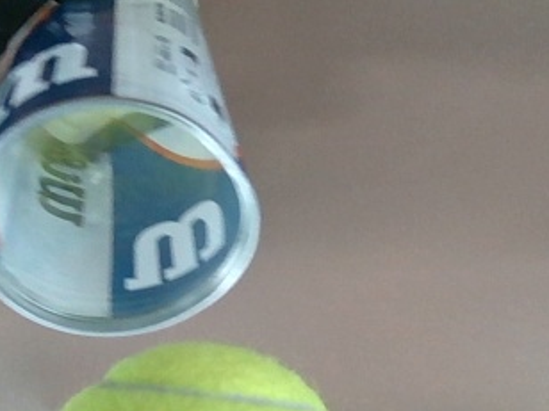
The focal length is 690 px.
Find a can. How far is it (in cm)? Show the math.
Pixel: (109, 203)
Endpoints: (48, 13), (143, 332)
Span in the image = √((143 - 48)² + (332 - 13)²) = 333 px
Physical span ≈ 10.1 cm
Distance from the camera = focal length · physical span / span in the image = 690 · 10.1 / 333 = 20.9 cm
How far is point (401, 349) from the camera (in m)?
0.50
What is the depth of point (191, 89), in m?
0.18
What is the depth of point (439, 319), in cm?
47.7
